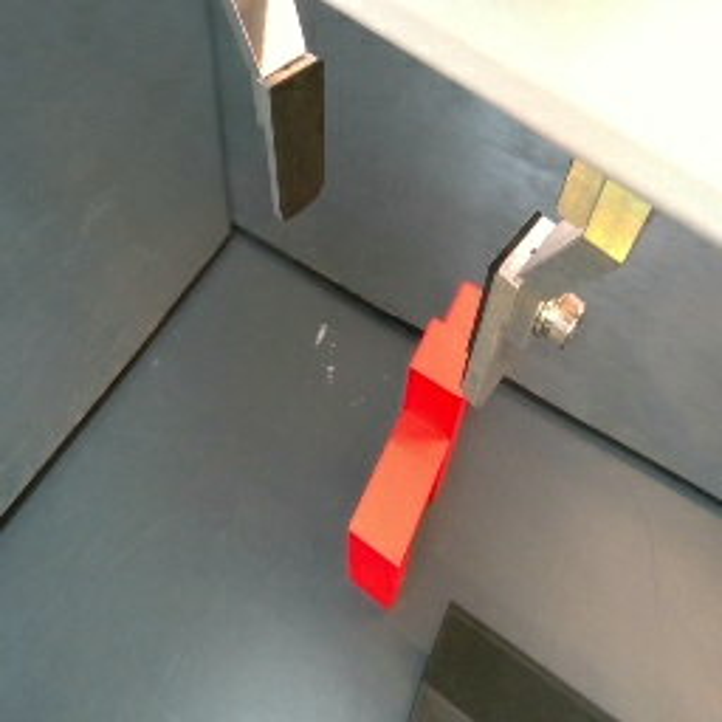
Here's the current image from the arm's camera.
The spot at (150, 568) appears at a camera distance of 284mm.
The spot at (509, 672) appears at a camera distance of 230mm.
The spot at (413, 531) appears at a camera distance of 228mm.
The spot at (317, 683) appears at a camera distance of 255mm.
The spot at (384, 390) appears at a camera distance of 347mm.
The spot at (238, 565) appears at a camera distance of 285mm.
